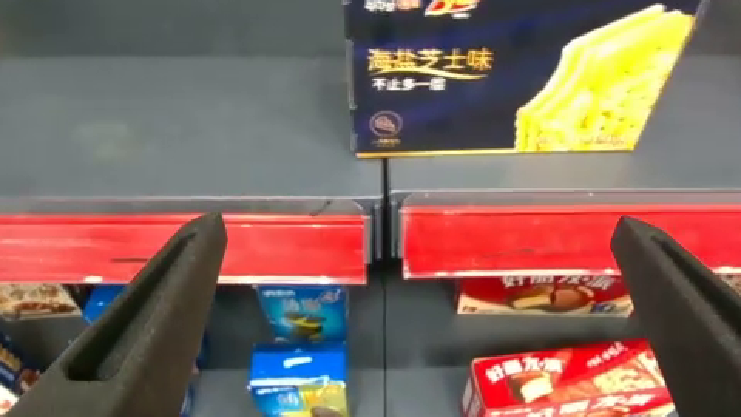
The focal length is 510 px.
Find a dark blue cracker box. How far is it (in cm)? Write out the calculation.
Pixel: (298, 379)
Opposite edges: (249, 388), (346, 385)
Apparent size = sqrt((346 - 249)**2 + (388 - 385)**2) = 97 px
Real size ~ 9.6 cm
Distance from the camera = focal length * real size / apparent size = 510 * 9.6 / 97 = 50.5 cm
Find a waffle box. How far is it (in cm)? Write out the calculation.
Pixel: (514, 59)
Opposite edges: (349, 62), (675, 62)
Apparent size = 675 - 349 = 326 px
Real size ~ 15.6 cm
Distance from the camera = focal length * real size / apparent size = 510 * 15.6 / 326 = 24.4 cm
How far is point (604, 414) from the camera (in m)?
0.540
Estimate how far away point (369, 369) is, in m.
0.634
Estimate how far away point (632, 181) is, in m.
0.267
